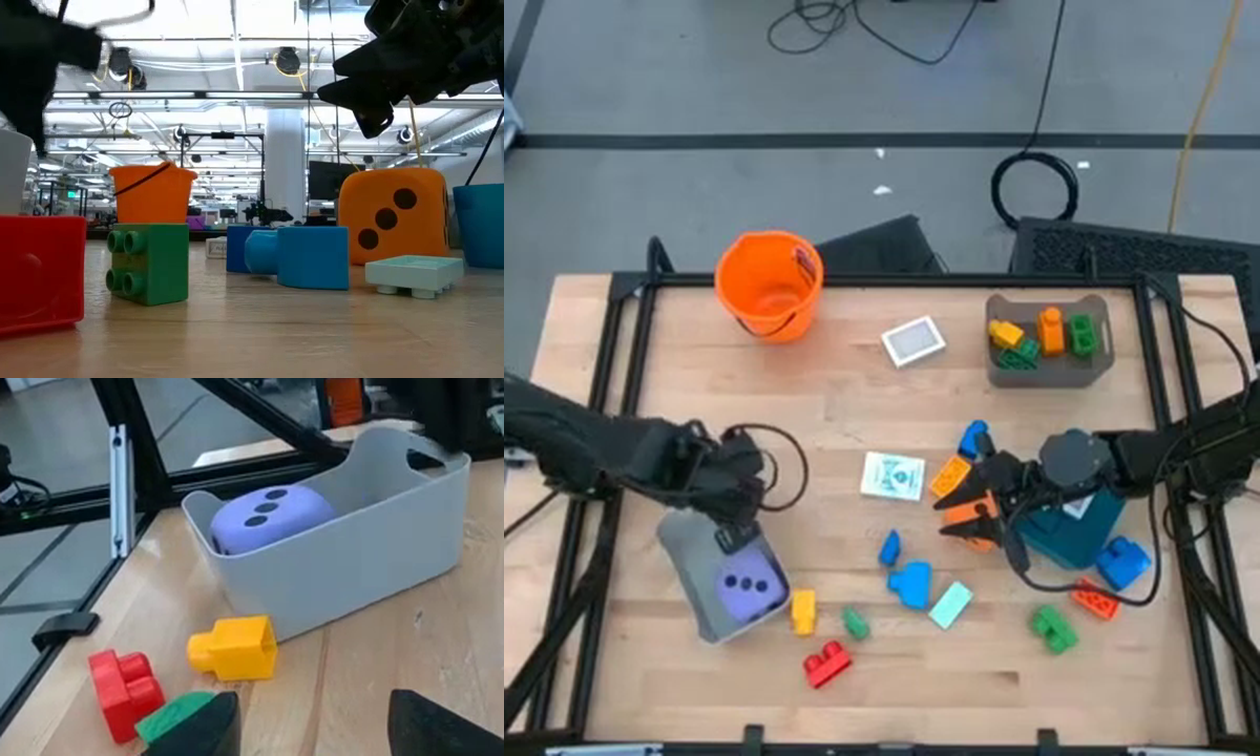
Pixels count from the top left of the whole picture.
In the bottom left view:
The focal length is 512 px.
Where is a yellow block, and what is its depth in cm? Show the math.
Location: (233, 645)
Edges: (186, 653), (276, 646)
Size in the image = sqrt((276 - 186)^2 + (653 - 646)^2) = 90 px
Real size ≈ 6.2 cm
Depth = focal length * real size / size in the image = 512 * 6.2 / 90 = 35.3 cm
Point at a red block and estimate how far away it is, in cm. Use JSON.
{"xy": [122, 692], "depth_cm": 32.2}
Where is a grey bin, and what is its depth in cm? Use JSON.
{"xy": [375, 513], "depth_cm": 33.2}
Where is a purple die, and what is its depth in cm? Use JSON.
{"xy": [264, 517], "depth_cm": 35.1}
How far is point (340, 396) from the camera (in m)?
2.352
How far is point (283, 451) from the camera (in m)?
0.629
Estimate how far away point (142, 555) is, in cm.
54.5
